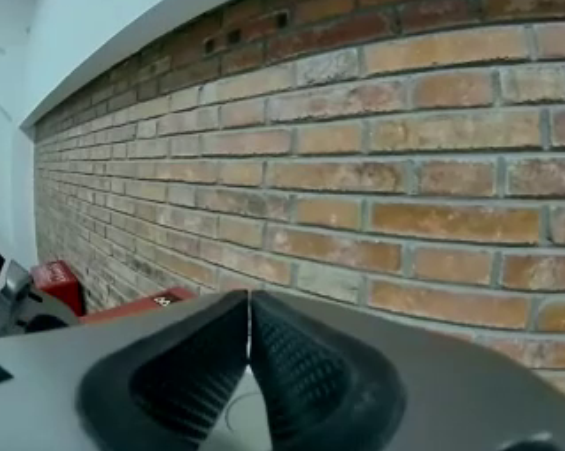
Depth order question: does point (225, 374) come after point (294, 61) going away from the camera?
No
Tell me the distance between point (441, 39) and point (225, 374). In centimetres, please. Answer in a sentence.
The distance from point (441, 39) to point (225, 374) is 42.3 cm.
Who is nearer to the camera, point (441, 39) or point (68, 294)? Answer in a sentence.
Of point (68, 294) and point (441, 39), the one nearer the lens is point (441, 39).
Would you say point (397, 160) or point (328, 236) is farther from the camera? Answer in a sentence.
Ranking point (397, 160) and point (328, 236) by depth, the farther comes out as point (328, 236).
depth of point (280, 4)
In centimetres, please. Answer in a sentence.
The estimated depth of point (280, 4) from the camera is 38.0 cm.
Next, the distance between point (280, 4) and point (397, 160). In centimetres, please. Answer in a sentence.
The direct distance between point (280, 4) and point (397, 160) works out to 35.2 cm.
